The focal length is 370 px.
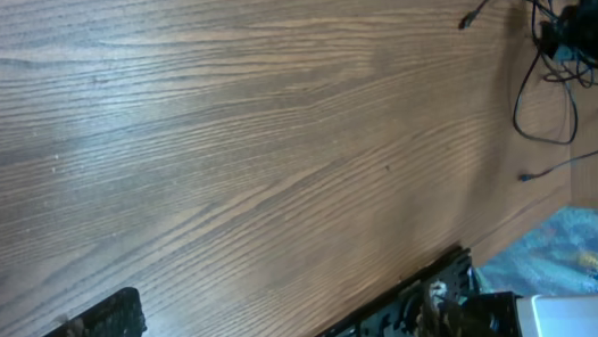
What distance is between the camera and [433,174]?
1.824 feet

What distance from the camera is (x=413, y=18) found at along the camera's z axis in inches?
19.99

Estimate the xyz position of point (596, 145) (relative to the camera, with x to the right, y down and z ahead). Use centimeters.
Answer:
(60.6, -4.7, 77.0)

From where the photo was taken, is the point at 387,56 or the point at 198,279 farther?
the point at 387,56

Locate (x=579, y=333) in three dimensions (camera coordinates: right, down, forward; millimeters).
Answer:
(265, 155, 351)

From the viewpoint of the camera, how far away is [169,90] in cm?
33.7

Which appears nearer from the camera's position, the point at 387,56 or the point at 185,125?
the point at 185,125

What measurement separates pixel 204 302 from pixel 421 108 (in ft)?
1.257

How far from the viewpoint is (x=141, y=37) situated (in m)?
0.321

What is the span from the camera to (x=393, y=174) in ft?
1.671

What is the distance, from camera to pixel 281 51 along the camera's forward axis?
40.0 cm

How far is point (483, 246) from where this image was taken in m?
0.648

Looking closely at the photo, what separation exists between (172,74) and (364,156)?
0.253 m

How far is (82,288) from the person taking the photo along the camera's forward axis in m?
0.307

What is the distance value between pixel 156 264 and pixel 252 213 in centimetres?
10.9

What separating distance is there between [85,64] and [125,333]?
0.925 feet

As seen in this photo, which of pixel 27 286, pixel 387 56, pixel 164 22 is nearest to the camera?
pixel 27 286

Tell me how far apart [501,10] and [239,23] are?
481mm

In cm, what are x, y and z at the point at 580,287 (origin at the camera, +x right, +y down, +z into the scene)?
(65.9, 27.9, 87.3)

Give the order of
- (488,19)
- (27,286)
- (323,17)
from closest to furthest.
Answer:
(27,286) < (323,17) < (488,19)

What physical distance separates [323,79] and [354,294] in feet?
0.910

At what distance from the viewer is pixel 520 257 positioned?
97.9cm

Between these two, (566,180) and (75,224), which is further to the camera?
(566,180)
